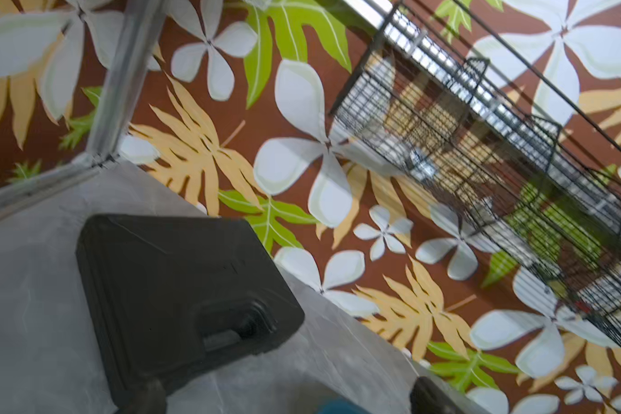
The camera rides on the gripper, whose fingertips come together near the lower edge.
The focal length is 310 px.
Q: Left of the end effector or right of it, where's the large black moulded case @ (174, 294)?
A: left
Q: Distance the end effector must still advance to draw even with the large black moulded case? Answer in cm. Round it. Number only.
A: 19
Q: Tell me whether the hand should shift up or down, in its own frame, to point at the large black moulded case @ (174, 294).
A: down
